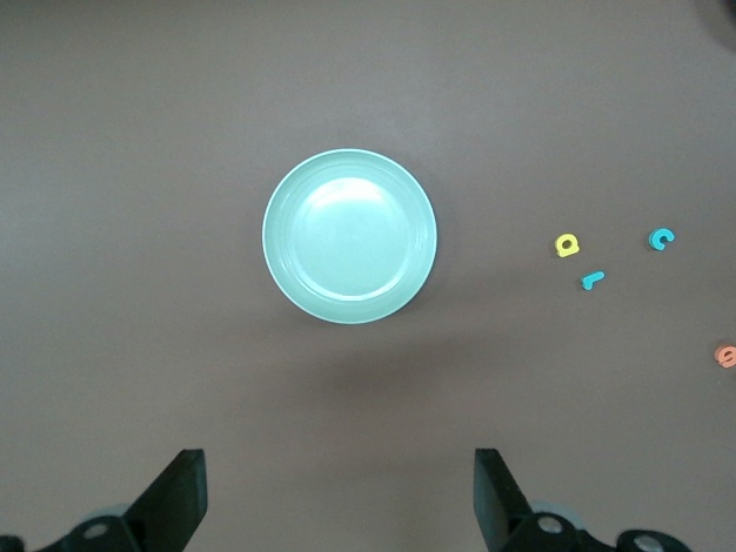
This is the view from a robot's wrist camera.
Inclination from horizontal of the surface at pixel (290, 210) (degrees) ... 24°
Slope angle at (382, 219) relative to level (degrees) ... 1°
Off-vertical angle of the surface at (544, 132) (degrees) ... 90°
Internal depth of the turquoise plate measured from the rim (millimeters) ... 18 millimetres
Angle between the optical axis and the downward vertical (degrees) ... 9°
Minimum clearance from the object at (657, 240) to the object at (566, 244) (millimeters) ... 82 millimetres
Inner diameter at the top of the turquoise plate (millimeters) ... 185 millimetres
